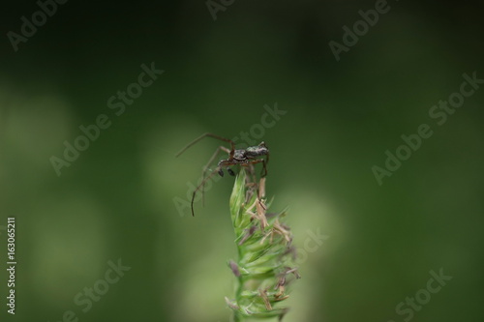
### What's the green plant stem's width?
0.3in

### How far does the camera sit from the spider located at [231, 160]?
4.7in

